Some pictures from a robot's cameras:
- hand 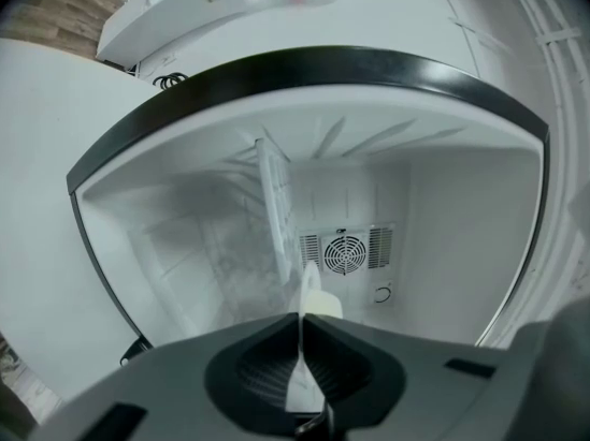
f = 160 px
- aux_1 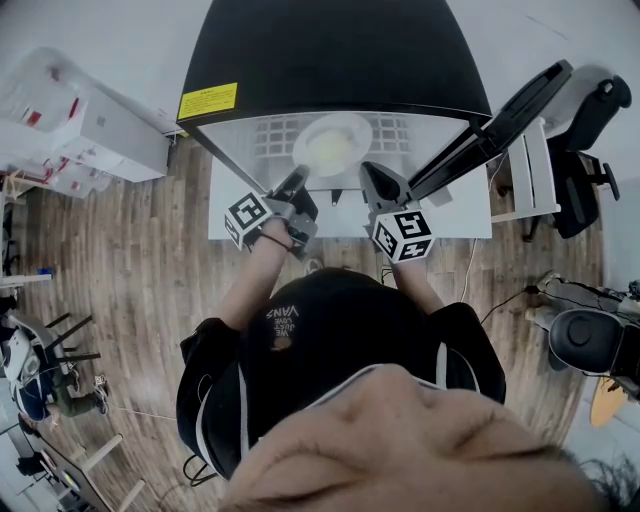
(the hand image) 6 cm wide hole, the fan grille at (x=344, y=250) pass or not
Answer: No.
